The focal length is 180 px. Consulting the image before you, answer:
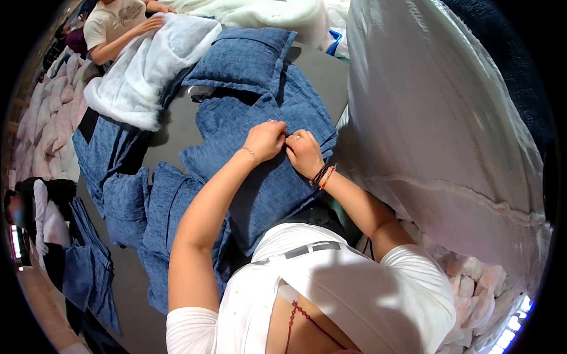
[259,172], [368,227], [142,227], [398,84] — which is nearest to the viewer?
[398,84]

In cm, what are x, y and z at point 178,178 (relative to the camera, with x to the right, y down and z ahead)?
(-30.1, -1.8, 47.5)

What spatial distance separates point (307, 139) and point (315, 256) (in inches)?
10.68

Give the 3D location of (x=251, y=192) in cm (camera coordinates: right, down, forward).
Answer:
(-6.9, 1.7, 42.3)

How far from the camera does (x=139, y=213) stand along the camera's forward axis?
462mm

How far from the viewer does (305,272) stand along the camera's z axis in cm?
21.2

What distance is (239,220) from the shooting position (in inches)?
17.59

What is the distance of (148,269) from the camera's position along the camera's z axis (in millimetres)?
411

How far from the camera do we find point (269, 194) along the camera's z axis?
425mm

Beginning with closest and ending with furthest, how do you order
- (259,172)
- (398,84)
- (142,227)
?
(398,84) → (259,172) → (142,227)

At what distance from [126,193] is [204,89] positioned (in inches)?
17.92

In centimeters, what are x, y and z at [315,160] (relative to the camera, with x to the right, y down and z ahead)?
(7.7, -5.4, 40.2)

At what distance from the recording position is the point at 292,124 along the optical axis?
1.811ft

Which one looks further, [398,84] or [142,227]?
[142,227]

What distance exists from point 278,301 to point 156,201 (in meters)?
0.443

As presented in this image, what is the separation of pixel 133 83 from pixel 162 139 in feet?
0.907

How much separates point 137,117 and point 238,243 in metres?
0.562

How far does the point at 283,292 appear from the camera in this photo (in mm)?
212

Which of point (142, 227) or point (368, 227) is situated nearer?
point (368, 227)

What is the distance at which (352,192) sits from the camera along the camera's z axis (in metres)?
0.377

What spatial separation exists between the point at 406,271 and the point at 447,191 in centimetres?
10.9

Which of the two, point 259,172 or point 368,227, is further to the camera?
point 259,172

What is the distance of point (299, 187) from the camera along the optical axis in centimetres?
45.7
